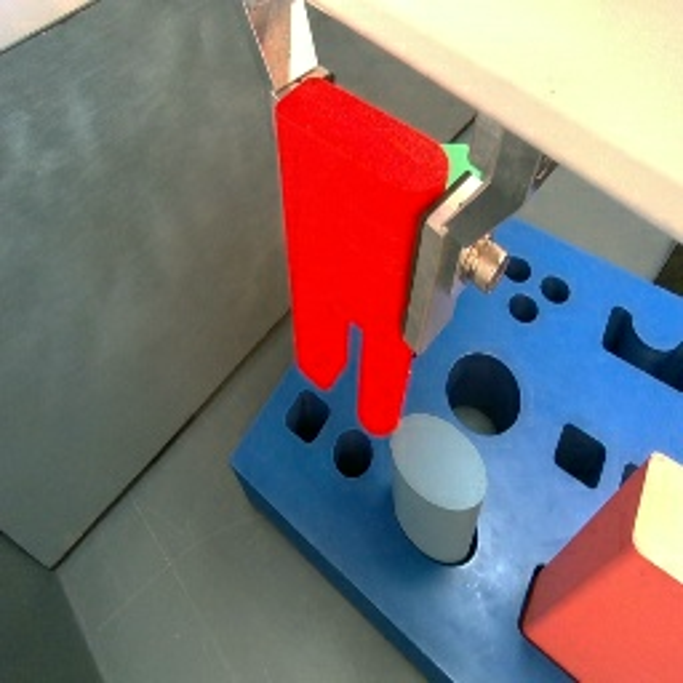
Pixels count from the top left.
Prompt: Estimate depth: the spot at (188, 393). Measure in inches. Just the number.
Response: 12.0

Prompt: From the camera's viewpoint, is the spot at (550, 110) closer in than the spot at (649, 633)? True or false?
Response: true

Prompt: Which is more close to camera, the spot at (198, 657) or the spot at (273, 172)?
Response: spot at (198, 657)

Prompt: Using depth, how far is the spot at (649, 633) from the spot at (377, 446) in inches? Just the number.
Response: 5.3

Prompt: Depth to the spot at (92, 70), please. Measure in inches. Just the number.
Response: 10.7

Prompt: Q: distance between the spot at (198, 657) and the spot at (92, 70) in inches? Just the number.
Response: 11.3

